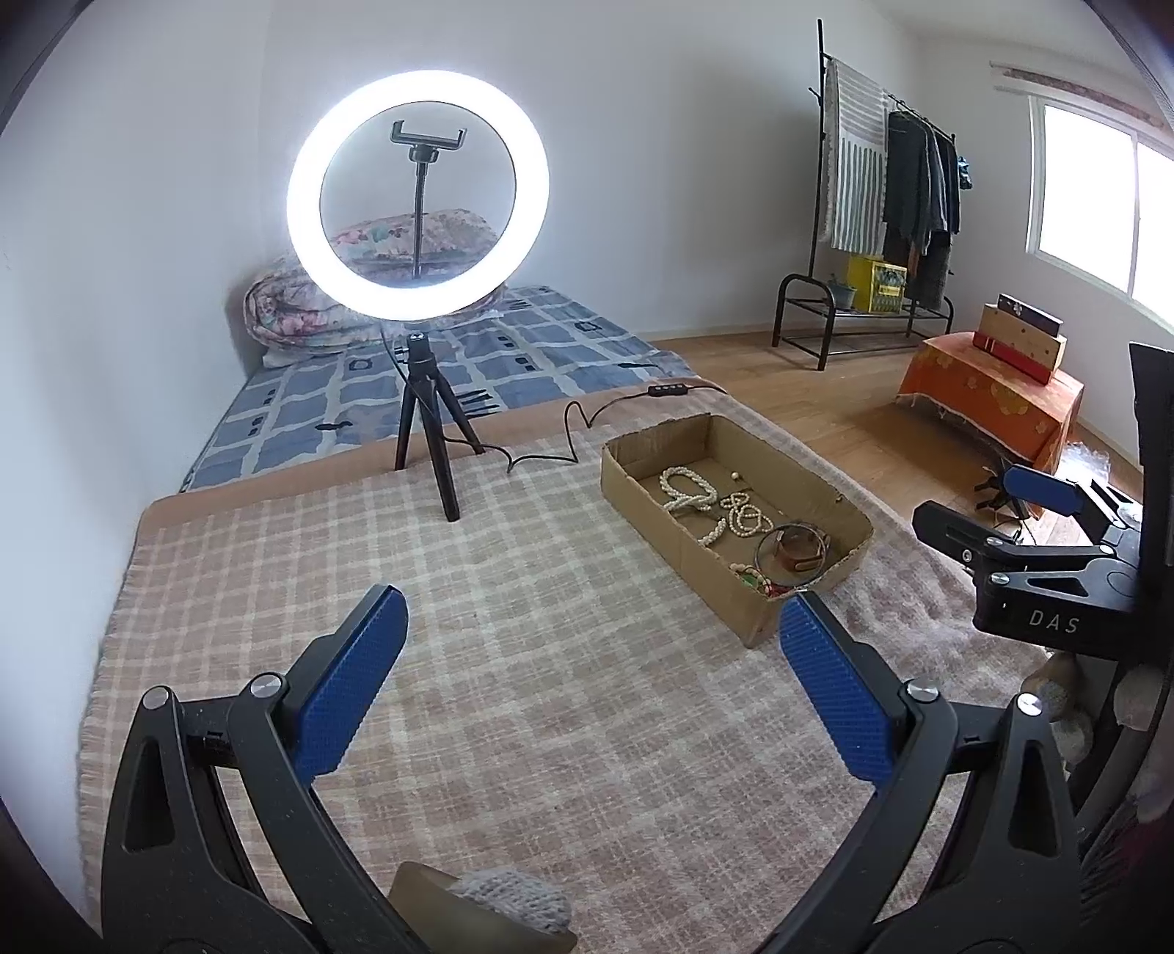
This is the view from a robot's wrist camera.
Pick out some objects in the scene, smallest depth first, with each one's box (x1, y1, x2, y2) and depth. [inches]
1. white ring light: [286, 71, 550, 321], 13.7 in
2. brown bracelet: [775, 522, 830, 574], 16.0 in
3. cardboard box: [601, 414, 873, 647], 21.4 in
4. striped towel: [821, 59, 888, 256], 58.3 in
5. yellow box: [846, 255, 908, 313], 70.6 in

